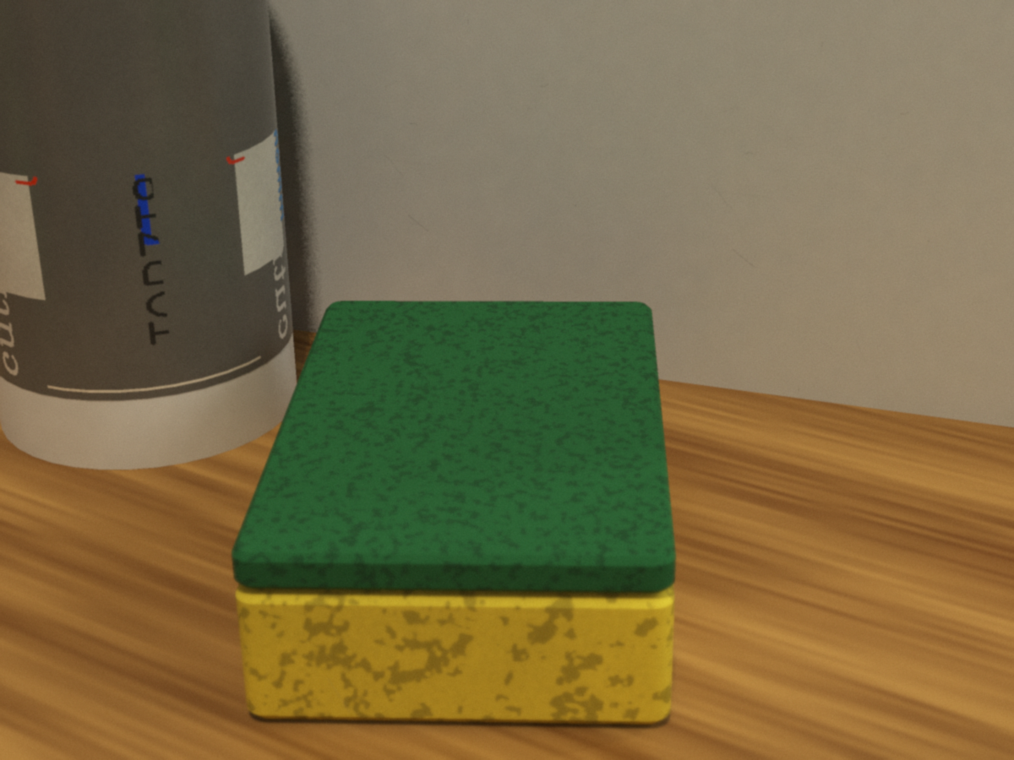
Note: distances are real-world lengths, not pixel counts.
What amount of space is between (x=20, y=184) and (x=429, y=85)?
91mm

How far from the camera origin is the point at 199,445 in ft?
1.038

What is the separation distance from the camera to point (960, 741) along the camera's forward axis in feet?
0.765

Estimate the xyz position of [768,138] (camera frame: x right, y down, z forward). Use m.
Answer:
(0.052, -0.048, 0.319)

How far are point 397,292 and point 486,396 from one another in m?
0.095

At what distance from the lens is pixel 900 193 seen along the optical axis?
0.314 meters

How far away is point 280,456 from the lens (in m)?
0.254

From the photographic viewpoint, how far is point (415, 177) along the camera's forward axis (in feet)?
1.148

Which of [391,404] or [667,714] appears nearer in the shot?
[667,714]

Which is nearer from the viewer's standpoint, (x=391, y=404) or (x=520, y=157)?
(x=391, y=404)

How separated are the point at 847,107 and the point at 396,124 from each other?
0.097 m

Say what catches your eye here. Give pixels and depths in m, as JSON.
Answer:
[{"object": "sponge", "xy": [465, 520], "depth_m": 0.235}]

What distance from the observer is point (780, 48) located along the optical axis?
0.311 metres

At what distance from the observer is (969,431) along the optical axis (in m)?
0.324

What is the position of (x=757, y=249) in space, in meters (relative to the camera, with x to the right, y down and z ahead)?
(0.052, -0.027, 0.329)

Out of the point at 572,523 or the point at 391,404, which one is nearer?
the point at 572,523

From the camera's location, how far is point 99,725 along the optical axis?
0.786 ft

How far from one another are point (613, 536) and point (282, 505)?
5.0cm
